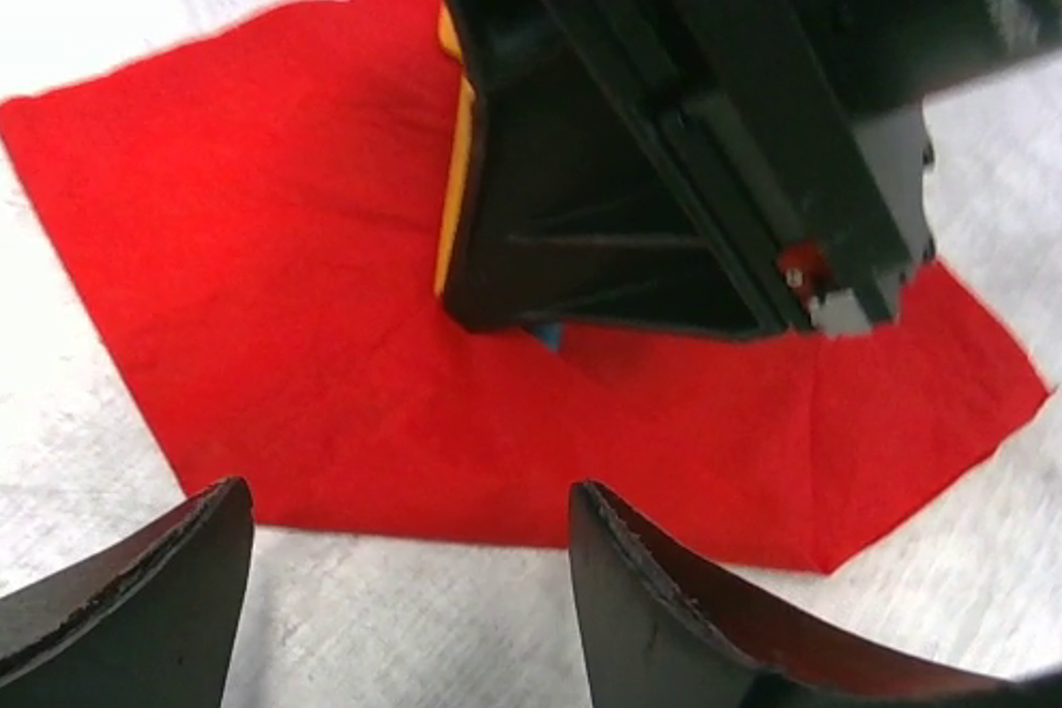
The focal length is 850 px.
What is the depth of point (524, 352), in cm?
20.5
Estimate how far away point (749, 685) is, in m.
0.06
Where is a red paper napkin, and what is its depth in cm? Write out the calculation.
Pixel: (237, 192)
Opposite edges: (61, 90), (862, 549)
Apparent span = sqrt((862 - 61)^2 + (549 - 90)^2) = 923 px
Real span: about 23.0 cm
Distance from the camera = focal length * real span / apparent span = 850 * 23.0 / 923 = 21.2 cm
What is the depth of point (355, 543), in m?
0.19
